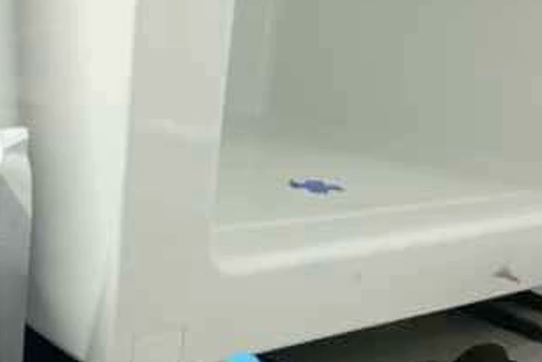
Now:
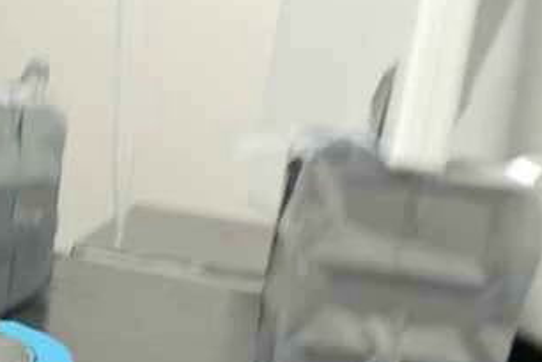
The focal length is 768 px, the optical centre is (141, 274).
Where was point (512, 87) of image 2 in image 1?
[6, 13]
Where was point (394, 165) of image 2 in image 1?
out of view
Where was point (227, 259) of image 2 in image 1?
out of view
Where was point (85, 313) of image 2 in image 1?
out of view
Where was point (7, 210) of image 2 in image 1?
out of view
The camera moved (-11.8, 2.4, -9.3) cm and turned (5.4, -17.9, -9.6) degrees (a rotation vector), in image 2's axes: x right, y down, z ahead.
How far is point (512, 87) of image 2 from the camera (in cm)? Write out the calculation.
In image 1: (6, 13)
Lens distortion: too large to triangulate
Depth by eye: about 34.9 cm
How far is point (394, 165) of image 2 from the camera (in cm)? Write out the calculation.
In image 1: out of view, so can't triangulate
Depth by eye: about 29.2 cm
